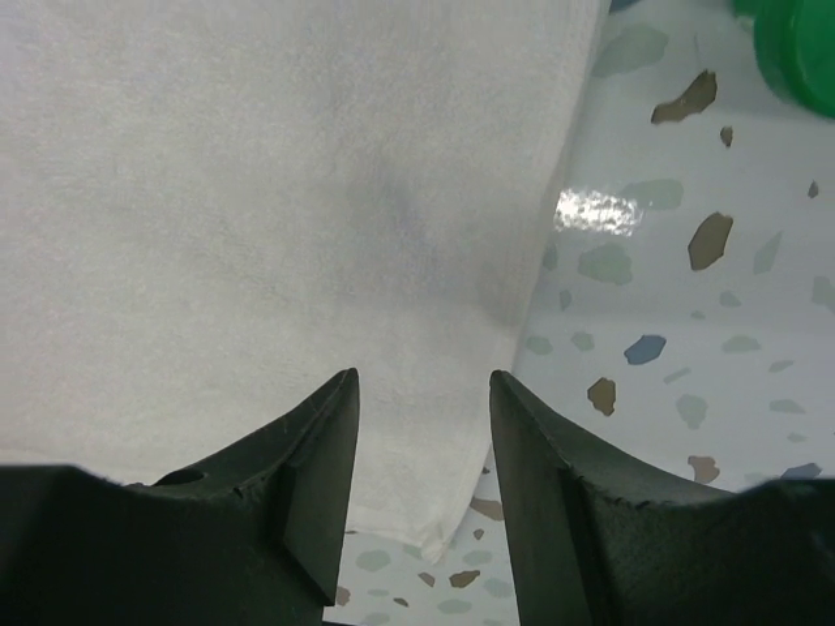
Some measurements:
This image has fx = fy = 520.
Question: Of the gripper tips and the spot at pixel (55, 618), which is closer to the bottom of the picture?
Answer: The spot at pixel (55, 618).

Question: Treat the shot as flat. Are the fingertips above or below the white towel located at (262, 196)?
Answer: Below.

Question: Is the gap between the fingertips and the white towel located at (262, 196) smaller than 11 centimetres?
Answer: Yep.

